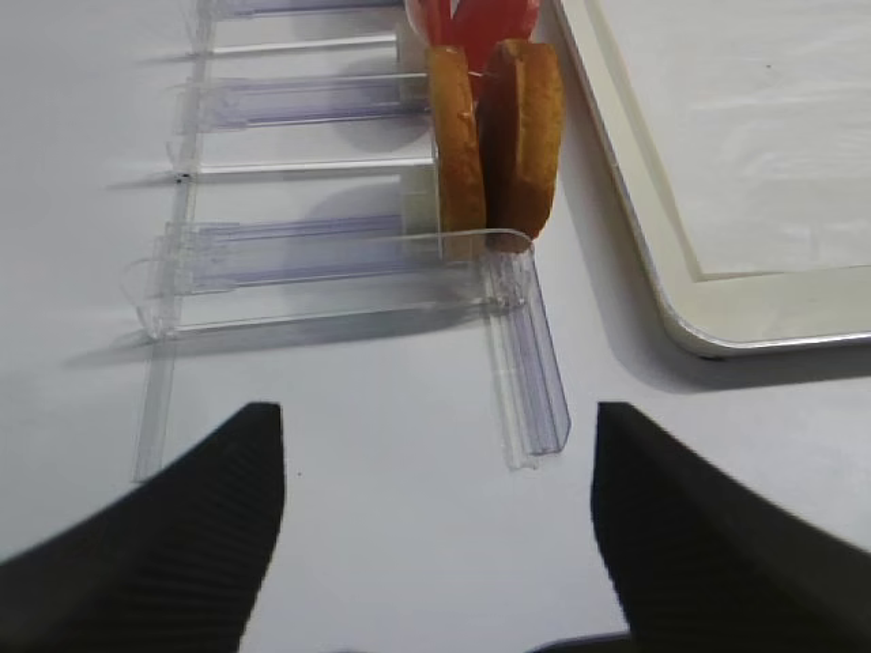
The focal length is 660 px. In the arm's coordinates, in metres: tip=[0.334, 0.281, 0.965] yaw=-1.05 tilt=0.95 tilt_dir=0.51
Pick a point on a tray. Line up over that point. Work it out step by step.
Tray: at (640, 204)
Spot straight below the gripper: (429, 600)
Offset right in the image ≈ 0.115 m
Offset up in the image ≈ 0.197 m
Image right, in the arm's axes = (cos(yaw), sin(yaw)) = (cos(-1.05), sin(-1.05)) = (0.498, -0.867)
Image up, in the arm's axes = (-sin(yaw), cos(yaw)) = (0.867, 0.498)
Move = offset right · image right + offset up · image up = 0.115 · (0.498, -0.867) + 0.197 · (0.867, 0.498) = (0.228, -0.002) m
New position = tip + move = (0.334, 0.281) + (0.228, -0.002) = (0.562, 0.279) m
Length of the move = √(0.228² + (-0.002)²) = 0.228 m
Lined up already (within 0.02 m)? 0.228 ≥ 0.02, so no
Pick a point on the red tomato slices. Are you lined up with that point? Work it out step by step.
Red tomato slices: at (470, 21)
Spot straight below the gripper: (429, 600)
Offset right in the image ≈ 0.022 m
Offset up in the image ≈ 0.290 m
Image right, in the arm's axes = (cos(yaw), sin(yaw)) = (cos(-1.05), sin(-1.05)) = (0.498, -0.867)
Image up, in the arm's axes = (-sin(yaw), cos(yaw)) = (0.867, 0.498)
Move = offset right · image right + offset up · image up = 0.022 · (0.498, -0.867) + 0.290 · (0.867, 0.498) = (0.262, 0.125) m
New position = tip + move = (0.334, 0.281) + (0.262, 0.125) = (0.596, 0.406) m
Length of the move = √(0.262² + 0.125²) = 0.290 m
Lined up (within 0.02 m)? 0.290 ≥ 0.02, so no
